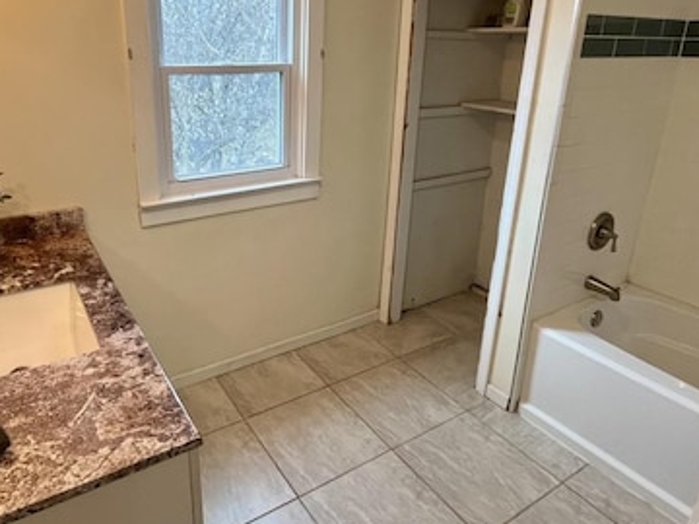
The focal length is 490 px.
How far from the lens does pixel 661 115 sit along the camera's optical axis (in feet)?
7.29

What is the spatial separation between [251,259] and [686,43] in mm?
2027

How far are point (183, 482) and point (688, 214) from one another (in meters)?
2.31

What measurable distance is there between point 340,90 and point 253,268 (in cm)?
93

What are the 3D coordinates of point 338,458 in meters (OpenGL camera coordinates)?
(-0.06, -0.75, -2.02)

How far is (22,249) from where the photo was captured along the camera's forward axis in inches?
62.3

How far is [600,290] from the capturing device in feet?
7.54

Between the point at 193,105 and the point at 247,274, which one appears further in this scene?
the point at 247,274

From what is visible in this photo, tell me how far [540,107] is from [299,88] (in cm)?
96

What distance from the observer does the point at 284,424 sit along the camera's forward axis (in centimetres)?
216

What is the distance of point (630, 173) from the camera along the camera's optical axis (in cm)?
223

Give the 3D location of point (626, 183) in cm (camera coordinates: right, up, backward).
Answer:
(115, 35, -225)

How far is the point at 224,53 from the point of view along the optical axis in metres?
1.88

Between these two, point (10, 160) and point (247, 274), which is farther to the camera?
point (247, 274)

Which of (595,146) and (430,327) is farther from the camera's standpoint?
(430,327)

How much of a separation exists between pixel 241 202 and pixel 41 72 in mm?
921

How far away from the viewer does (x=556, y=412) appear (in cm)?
220

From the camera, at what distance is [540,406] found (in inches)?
88.5

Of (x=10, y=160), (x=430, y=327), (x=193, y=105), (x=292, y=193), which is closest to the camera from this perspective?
(x=10, y=160)

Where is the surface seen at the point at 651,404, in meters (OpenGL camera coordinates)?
(1.00, -0.46, -1.89)

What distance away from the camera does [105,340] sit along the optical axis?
1175 millimetres

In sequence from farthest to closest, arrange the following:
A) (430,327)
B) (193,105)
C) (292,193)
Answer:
(430,327)
(292,193)
(193,105)

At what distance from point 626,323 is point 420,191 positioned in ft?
3.72
